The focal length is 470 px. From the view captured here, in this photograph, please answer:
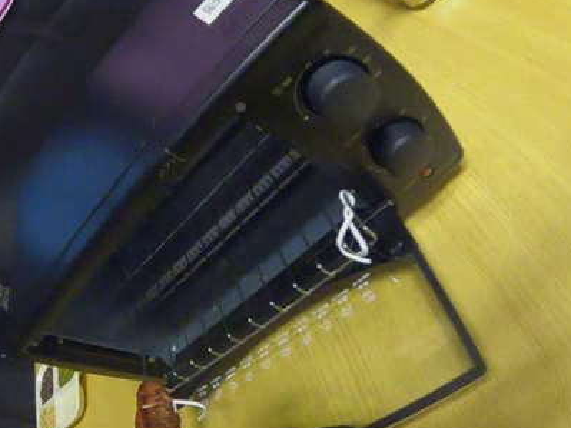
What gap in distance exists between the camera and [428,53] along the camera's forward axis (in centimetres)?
40.0

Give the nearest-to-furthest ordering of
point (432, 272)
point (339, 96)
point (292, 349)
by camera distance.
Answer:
1. point (339, 96)
2. point (432, 272)
3. point (292, 349)

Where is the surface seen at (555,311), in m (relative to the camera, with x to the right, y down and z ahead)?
(0.172, 0.059, 0.251)

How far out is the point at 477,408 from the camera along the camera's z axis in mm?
254

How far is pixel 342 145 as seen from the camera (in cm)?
24.9

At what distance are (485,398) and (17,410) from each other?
988 millimetres

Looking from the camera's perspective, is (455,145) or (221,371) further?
(221,371)

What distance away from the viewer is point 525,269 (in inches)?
10.86

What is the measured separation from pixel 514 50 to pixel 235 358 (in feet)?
1.248

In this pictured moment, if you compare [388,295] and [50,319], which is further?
[388,295]

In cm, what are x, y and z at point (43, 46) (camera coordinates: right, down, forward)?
(-33.9, -30.4, 59.7)

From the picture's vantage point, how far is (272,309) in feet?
1.113

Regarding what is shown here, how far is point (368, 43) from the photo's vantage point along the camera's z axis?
0.696ft

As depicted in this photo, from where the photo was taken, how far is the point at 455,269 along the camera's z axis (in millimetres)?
309

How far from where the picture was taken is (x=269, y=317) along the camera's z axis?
1.113 ft

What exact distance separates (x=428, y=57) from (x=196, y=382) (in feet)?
1.280

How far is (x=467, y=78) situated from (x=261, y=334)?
0.297m
